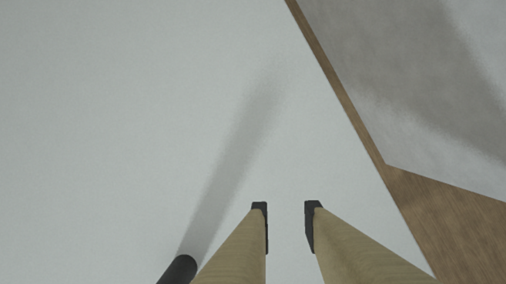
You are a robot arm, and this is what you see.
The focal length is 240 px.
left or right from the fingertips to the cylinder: Left
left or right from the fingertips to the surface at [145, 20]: Left
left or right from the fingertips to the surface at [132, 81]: Left
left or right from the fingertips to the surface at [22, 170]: Left
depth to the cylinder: 0.228 m
